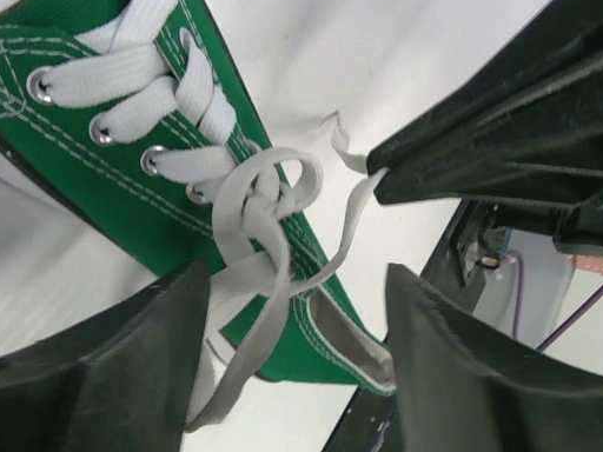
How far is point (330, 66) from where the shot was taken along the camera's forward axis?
275mm

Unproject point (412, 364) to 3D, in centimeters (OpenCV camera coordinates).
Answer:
(2.3, 2.9, 10.7)

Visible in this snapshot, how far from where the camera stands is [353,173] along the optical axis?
0.313 m

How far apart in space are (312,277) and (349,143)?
0.147m

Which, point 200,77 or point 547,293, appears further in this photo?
point 547,293

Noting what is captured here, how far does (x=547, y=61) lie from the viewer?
0.460 ft

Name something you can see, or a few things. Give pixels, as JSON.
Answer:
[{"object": "white laces", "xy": [262, 201]}]

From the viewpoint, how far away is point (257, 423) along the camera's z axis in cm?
28.6

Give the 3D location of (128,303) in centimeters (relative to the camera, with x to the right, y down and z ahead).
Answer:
(-3.6, 1.6, 10.9)

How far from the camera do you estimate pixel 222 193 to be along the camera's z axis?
6.09 inches

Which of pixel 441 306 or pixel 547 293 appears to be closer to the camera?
pixel 441 306

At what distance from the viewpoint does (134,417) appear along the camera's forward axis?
9.1 centimetres

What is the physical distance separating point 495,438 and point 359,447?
36.6 cm

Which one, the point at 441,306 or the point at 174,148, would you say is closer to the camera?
the point at 441,306

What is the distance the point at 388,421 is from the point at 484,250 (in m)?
0.200

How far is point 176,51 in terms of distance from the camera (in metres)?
0.143

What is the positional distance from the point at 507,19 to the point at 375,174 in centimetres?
38.3

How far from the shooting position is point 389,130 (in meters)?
0.337
